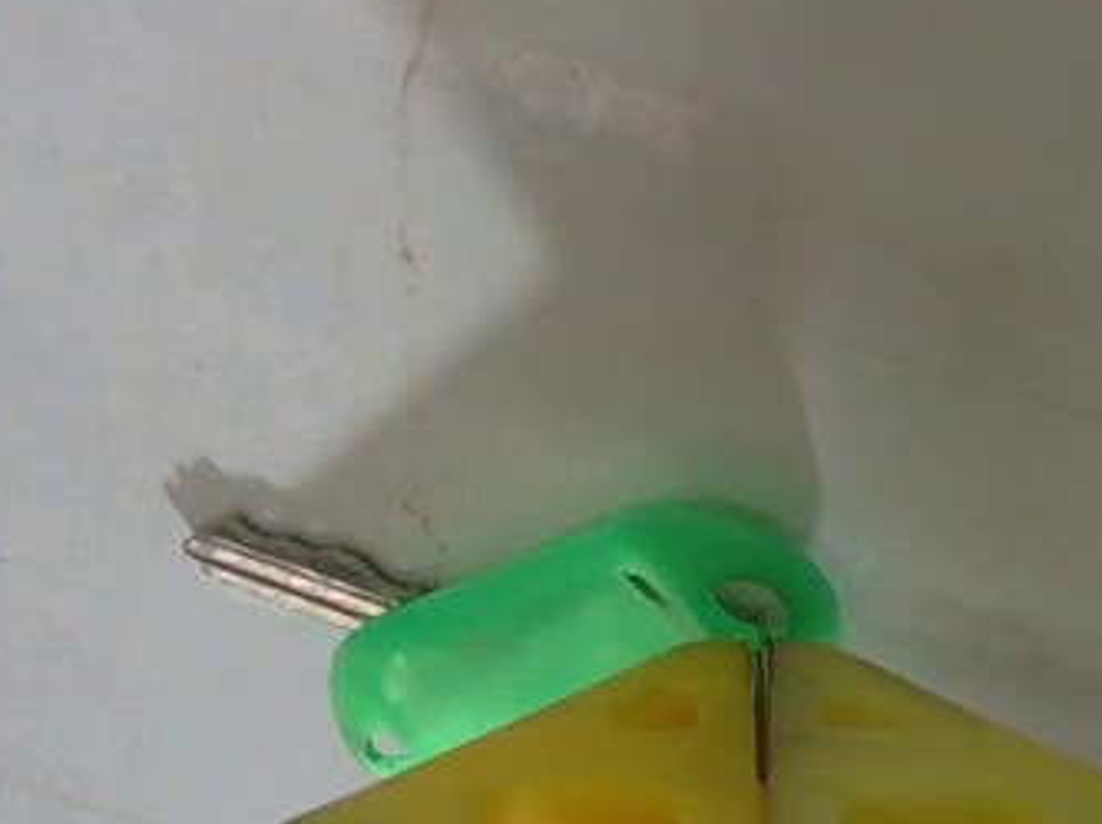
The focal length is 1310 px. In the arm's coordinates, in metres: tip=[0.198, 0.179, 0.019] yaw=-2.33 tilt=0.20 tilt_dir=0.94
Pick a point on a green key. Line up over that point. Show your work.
Green key: at (564, 630)
Where the gripper would land: (780, 644)
Gap right in the picture ≈ -0.016 m
Gap up in the picture ≈ 0.002 m
Picture right, in the arm's axes = (cos(yaw), sin(yaw)) = (cos(-2.33), sin(-2.33)) = (-0.688, -0.725)
Picture up, in the arm's axes = (-sin(yaw), cos(yaw)) = (0.725, -0.688)
Move = gap right · picture right + gap up · picture up = -0.016 · (-0.688, -0.725) + 0.002 · (0.725, -0.688) = (0.012, 0.010) m
Target = tip + move = (0.198, 0.179) + (0.012, 0.010) = (0.210, 0.189) m
Length of the move = √(0.012² + 0.010²) = 0.016 m
Lined up before the move (within 0.02 m)? 0.016 < 0.02, so yes
